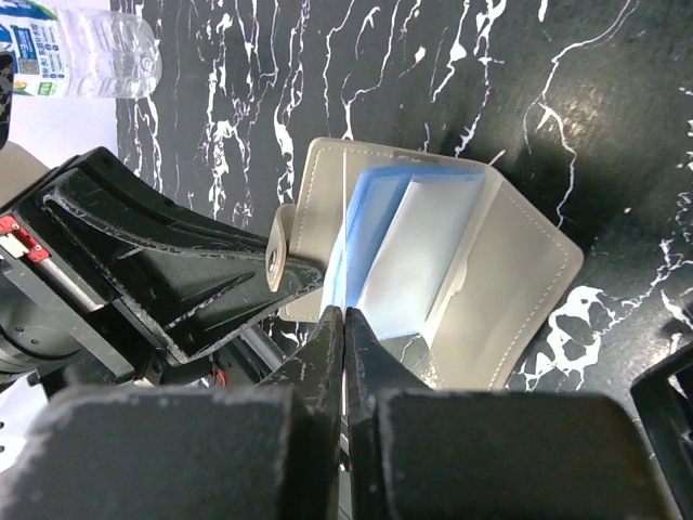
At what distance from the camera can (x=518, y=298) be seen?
19.4 centimetres

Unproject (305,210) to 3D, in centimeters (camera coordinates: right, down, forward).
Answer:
(-2.0, -2.4, 19.0)

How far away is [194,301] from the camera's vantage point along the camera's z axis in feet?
0.666

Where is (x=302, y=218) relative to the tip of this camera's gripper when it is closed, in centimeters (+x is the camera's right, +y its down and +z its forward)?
(-2.0, -4.0, 4.3)

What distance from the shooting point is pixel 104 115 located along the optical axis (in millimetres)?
539

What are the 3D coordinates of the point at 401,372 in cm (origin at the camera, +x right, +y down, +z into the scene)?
(1.1, 2.3, 9.0)

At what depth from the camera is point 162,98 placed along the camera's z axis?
1.358 ft

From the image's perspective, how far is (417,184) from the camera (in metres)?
0.169

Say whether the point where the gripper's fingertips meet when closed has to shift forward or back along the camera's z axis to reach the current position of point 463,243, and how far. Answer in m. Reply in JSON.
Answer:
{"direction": "forward", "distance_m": 0.056}

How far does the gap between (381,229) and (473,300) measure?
6.9 centimetres

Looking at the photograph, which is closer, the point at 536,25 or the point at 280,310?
the point at 536,25

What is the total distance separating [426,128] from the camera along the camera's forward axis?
215mm

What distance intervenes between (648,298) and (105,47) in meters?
0.439

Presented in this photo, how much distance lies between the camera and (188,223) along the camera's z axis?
0.657 feet

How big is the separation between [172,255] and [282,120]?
144 mm

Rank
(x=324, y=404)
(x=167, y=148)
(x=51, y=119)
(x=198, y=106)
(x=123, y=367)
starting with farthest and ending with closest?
1. (x=51, y=119)
2. (x=167, y=148)
3. (x=198, y=106)
4. (x=123, y=367)
5. (x=324, y=404)

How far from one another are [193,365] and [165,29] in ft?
1.047

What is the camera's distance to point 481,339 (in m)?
0.211

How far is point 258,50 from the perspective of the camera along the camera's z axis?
0.961 ft

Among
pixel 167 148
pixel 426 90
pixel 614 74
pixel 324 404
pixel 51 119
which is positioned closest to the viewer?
pixel 324 404

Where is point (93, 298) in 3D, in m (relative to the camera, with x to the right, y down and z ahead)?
(-0.106, 0.014, 0.173)

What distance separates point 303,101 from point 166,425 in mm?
269

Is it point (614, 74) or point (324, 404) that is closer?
point (324, 404)

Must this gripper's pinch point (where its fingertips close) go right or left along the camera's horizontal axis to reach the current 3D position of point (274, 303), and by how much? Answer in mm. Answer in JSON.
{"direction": "left", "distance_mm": 37}

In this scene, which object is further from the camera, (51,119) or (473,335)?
(51,119)

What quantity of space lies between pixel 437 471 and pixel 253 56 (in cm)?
32.1

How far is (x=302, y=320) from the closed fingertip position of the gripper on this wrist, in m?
0.087
